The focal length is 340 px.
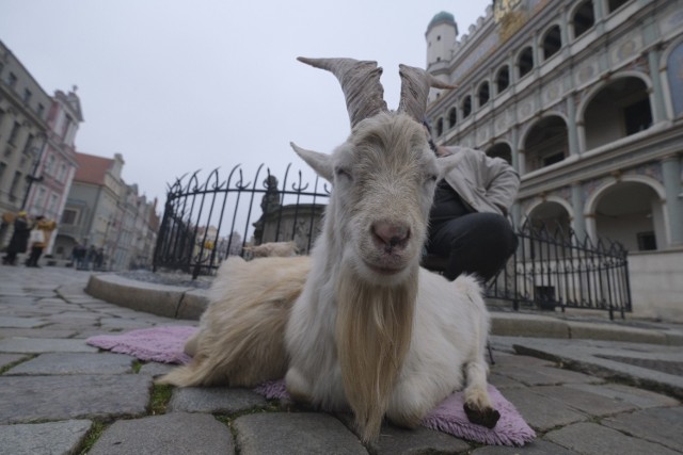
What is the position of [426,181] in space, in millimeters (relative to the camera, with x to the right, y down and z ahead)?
(414, -224, 1655)

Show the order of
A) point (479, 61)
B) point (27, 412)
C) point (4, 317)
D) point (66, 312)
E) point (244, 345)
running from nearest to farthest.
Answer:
point (27, 412)
point (244, 345)
point (4, 317)
point (66, 312)
point (479, 61)

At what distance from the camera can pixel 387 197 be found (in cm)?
138

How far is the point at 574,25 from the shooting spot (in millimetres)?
18547

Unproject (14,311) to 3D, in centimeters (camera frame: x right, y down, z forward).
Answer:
(-353, 91, 366)

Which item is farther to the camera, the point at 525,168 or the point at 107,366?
the point at 525,168

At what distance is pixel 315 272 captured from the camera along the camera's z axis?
1708 mm

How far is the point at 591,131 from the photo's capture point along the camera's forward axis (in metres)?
19.3

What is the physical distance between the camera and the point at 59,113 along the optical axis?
34469 mm

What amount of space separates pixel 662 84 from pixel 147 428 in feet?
63.6

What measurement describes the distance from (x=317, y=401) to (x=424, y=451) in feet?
1.60

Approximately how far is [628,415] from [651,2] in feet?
65.0

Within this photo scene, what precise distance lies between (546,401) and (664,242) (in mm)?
18536

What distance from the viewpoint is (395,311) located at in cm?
148

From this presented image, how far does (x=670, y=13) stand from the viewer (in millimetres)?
13625

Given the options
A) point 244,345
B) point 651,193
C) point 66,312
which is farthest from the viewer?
point 651,193

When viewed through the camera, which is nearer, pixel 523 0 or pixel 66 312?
pixel 66 312

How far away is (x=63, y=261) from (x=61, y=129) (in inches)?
676

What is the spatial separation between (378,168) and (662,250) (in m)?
14.8

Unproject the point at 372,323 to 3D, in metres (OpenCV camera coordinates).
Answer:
(0.13, 0.41, 1.44)

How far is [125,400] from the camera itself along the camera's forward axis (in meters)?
1.43

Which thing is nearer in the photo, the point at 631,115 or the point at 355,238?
the point at 355,238

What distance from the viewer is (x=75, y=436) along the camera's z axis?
107 centimetres
